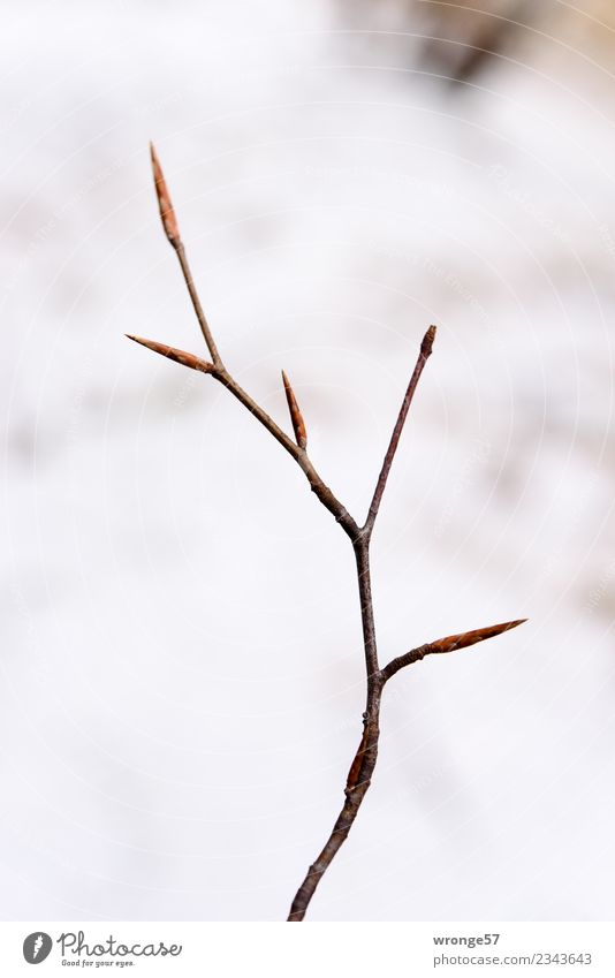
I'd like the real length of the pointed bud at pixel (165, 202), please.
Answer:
0.7 inches.
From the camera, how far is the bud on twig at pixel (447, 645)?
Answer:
9.5 inches.
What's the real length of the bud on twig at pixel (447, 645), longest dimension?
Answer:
1.1 inches.
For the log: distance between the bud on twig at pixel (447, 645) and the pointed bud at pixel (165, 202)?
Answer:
3.8 inches.
